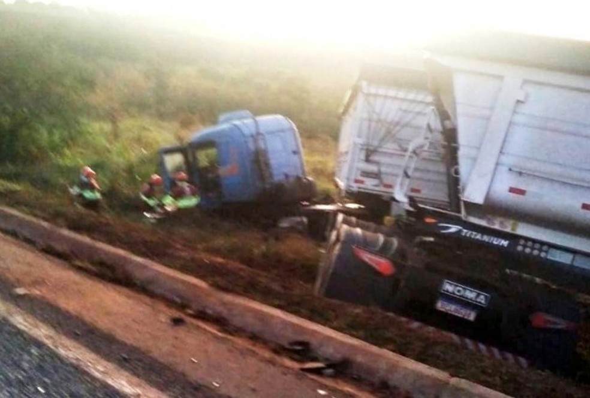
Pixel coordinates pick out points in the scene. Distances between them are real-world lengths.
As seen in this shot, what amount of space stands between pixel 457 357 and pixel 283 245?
500cm

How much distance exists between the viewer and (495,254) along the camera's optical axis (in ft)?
28.9

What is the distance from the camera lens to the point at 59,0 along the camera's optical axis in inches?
2549

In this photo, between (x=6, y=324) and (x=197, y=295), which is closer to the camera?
(x=6, y=324)

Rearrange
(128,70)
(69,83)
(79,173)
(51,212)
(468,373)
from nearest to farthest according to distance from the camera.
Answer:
(468,373), (51,212), (79,173), (69,83), (128,70)

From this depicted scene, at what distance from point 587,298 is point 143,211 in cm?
693

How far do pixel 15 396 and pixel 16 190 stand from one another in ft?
28.2

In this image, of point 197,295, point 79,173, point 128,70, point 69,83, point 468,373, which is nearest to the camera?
point 468,373

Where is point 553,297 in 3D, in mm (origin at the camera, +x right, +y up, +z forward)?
(2070, -787, 7105)

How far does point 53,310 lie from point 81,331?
0.62 meters

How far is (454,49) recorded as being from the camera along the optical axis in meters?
8.30

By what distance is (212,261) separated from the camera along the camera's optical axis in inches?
368

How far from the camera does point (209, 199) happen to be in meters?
14.2

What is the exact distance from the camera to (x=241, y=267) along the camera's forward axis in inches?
366

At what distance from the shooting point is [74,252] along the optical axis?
934 cm

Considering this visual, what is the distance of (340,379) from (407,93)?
5.84m

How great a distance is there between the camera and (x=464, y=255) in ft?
28.2

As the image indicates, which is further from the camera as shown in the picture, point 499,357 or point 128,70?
point 128,70

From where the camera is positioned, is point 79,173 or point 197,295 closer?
point 197,295

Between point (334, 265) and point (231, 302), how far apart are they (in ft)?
3.27

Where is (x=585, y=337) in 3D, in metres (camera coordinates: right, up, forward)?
(2.71, -1.30, 8.30)

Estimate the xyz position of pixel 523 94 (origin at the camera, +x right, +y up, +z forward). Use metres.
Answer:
(2.10, 0.96, 8.14)

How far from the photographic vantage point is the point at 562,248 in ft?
28.2
